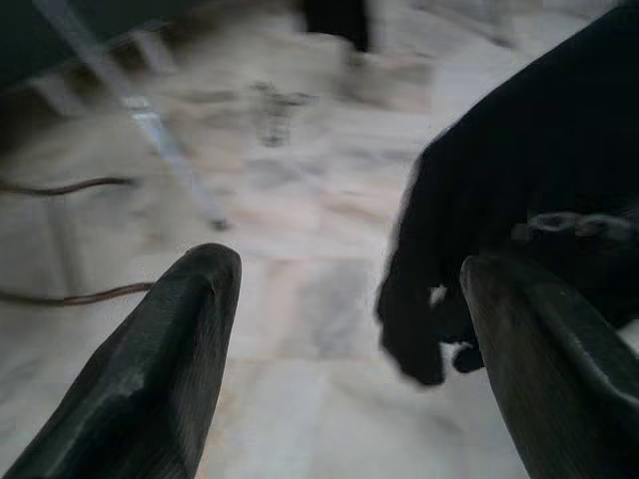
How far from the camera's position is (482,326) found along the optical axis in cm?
9.0

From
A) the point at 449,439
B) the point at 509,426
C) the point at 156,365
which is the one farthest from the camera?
the point at 449,439

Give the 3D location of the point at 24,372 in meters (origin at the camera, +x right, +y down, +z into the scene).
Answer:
(-0.708, 0.325, 0.946)

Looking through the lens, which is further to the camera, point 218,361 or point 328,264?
point 328,264

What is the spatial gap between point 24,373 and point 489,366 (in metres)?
1.172

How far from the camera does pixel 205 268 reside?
0.079m

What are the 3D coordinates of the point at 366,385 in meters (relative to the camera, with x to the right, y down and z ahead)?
(0.090, 0.300, 0.802)

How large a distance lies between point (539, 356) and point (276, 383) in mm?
828

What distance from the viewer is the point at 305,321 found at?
2.915 ft

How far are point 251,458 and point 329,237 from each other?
0.508 m

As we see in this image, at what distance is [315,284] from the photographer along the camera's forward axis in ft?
3.048

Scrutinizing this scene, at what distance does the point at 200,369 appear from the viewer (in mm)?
68

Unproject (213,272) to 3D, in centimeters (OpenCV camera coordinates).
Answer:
(-2.1, 0.7, 7.9)

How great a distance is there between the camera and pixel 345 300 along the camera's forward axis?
0.893m

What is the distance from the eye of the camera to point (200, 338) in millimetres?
66

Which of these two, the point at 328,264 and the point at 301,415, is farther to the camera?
the point at 328,264

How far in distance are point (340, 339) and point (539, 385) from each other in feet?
2.655

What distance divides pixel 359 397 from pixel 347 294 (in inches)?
8.60

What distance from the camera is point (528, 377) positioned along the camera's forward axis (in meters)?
0.071

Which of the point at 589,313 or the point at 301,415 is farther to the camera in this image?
the point at 301,415

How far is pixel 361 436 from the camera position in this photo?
76.4 centimetres

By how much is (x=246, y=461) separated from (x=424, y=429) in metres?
0.349

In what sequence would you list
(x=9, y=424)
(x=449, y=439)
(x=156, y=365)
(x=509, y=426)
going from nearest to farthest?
1. (x=156, y=365)
2. (x=509, y=426)
3. (x=449, y=439)
4. (x=9, y=424)
